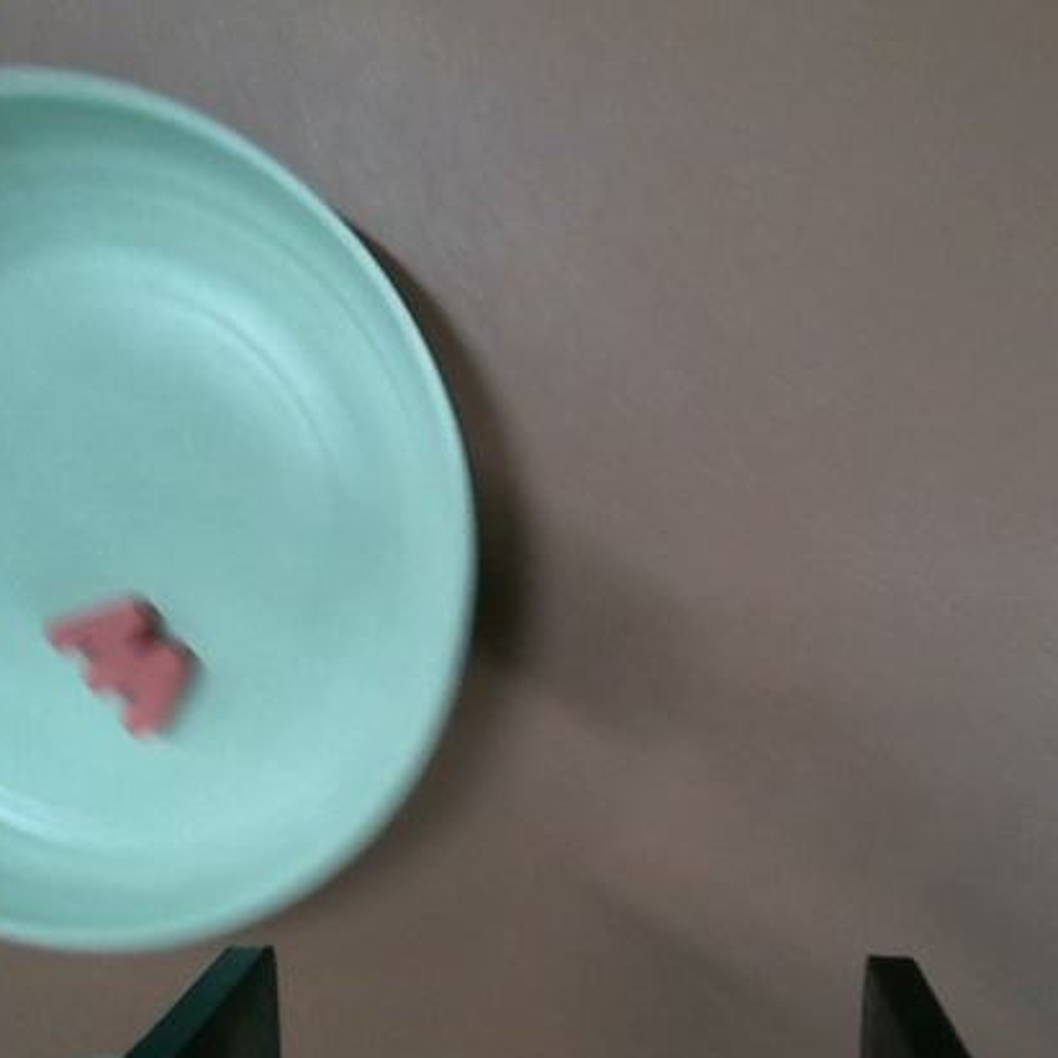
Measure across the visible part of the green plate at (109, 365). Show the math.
Physical size ≈ 19.5 cm
Edges: (138, 91), (138, 946)
Apparent size = 946 − 91 = 855 px
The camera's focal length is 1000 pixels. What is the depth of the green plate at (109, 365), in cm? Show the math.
Depth = focal length × physical size ÷ apparent size = 1000 × 19.5 ÷ 855 = 22.8 cm
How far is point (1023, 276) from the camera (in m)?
0.231
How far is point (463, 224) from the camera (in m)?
0.237
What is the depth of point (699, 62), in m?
0.228
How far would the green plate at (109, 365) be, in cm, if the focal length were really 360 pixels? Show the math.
Depth = focal length × physical size ÷ apparent size = 360 × 19.5 ÷ 855 = 8.2 cm
